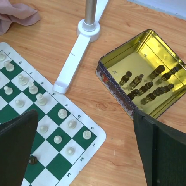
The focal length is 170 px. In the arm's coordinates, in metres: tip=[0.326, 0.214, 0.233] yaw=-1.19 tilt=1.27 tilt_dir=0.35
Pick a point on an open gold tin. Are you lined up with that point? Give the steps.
Open gold tin: pixel (183, 70)
Where the gripper would land if it went straight down: (75, 141)
Error right in the picture ≈ 0.242 m
Error up in the picture ≈ 0.161 m
Picture right, in the arm's axes = (cos(yaw), sin(yaw)) = (cos(-1.19), sin(-1.19)) = (0.372, -0.928)
Picture up, in the arm's axes = (-sin(yaw), cos(yaw)) = (0.928, 0.372)
Move = error right × picture right + error up × picture up = 0.242 × (0.372, -0.928) + 0.161 × (0.928, 0.372) = (0.239, -0.165) m
Target = tip + move = (0.326, 0.214) + (0.239, -0.165) = (0.565, 0.049) m
Distance to move = √(0.239² + (-0.165)²) = 0.290 m
Lined up (within 0.02 m)? 0.290 ≥ 0.02, so no
